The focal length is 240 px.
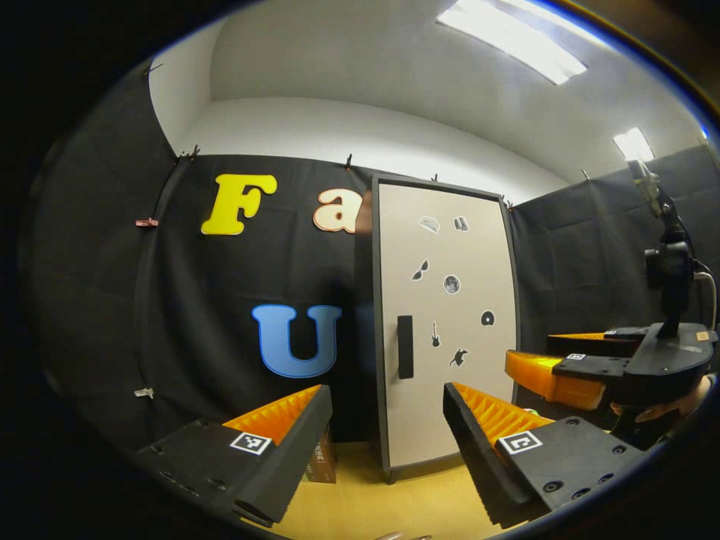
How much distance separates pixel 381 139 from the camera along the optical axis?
145.3 cm

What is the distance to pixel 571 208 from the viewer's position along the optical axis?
3.210ft

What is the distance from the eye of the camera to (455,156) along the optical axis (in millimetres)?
1665

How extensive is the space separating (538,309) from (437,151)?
1.487 metres

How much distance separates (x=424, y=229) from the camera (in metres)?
0.545

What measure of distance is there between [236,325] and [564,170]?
12.727 ft

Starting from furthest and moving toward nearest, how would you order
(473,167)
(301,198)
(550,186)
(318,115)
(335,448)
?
(550,186) > (473,167) > (318,115) > (301,198) > (335,448)

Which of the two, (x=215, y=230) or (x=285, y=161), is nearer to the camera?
(x=215, y=230)

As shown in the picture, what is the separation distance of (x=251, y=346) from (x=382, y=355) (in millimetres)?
533

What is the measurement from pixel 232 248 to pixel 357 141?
1.133 meters

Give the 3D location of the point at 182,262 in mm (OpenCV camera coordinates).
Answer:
(-668, -32, 723)

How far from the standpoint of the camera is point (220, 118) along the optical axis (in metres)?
1.064

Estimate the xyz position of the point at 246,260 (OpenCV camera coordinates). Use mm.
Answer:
(-423, -40, 822)

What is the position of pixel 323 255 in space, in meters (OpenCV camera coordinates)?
(-0.144, -0.065, 0.933)

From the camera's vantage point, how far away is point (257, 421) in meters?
0.093

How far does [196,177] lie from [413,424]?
1.261m

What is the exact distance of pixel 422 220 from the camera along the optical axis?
1.809 ft

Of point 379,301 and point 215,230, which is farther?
point 215,230

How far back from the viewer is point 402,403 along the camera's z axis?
0.436 meters

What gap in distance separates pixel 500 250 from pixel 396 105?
2.176 meters

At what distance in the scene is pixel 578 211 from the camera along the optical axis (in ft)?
3.062

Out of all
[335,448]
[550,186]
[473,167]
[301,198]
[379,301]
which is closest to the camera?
[379,301]
